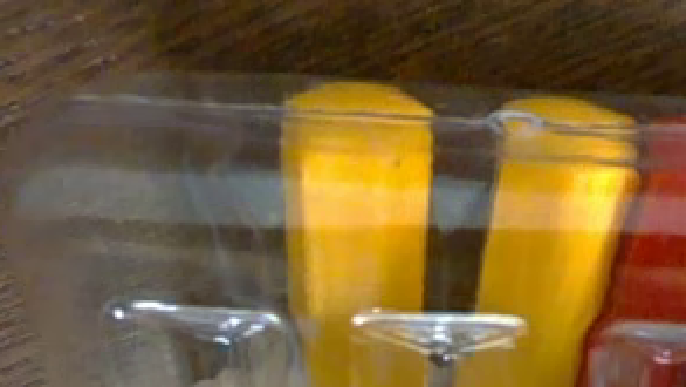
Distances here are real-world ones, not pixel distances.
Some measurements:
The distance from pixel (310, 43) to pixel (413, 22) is 0.010 metres.
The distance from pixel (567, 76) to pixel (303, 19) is 0.025 metres.
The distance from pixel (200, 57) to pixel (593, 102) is 0.037 metres.
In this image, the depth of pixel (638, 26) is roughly 0.068 metres.
